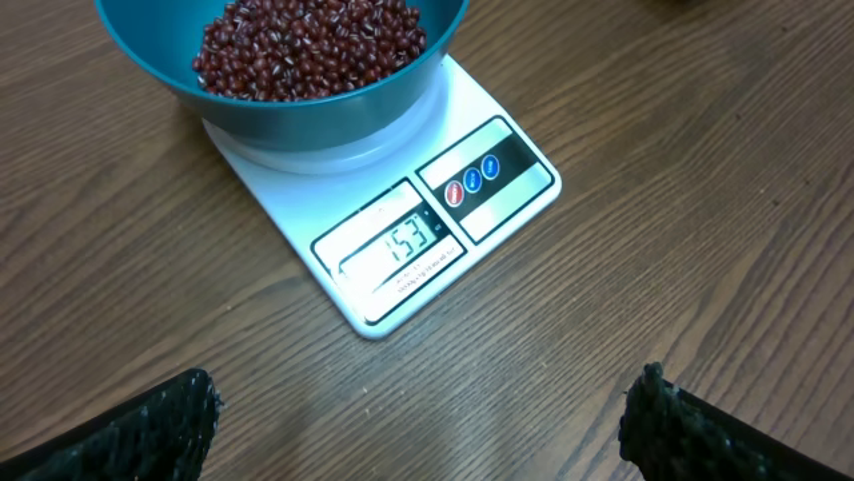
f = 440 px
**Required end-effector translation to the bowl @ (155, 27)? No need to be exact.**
Roughly 13cm to the left, 7cm up and 16cm forward.

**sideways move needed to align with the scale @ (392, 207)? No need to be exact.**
2cm to the left, roughly.

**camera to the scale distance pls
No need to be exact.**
About 24cm.

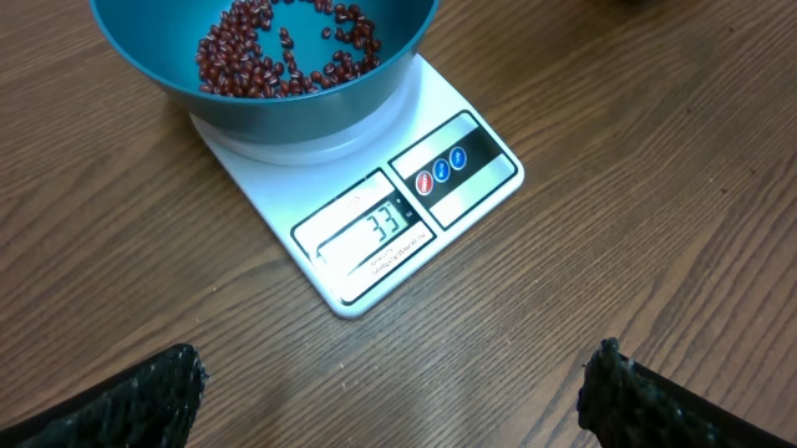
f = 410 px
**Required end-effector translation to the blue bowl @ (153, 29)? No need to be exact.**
Roughly 13cm to the left, 7cm up and 17cm forward.

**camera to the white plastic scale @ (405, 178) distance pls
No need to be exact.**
About 25cm.

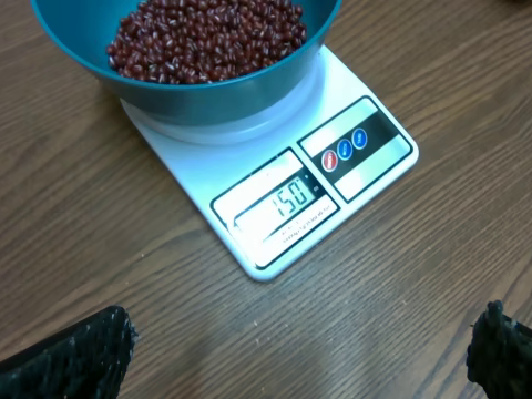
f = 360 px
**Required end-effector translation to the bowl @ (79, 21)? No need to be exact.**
Roughly 13cm to the left, 7cm up and 16cm forward.

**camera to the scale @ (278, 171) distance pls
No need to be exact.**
About 24cm.

